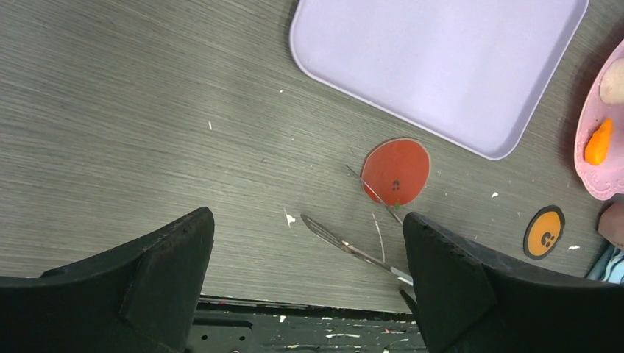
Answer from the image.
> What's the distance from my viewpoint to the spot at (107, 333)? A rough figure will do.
Approx. 0.07 m.
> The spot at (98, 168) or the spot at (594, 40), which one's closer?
The spot at (98, 168).
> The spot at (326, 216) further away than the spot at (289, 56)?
Yes.
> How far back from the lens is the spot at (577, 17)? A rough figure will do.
Approx. 0.36 m.
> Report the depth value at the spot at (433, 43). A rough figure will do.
Approx. 0.32 m.
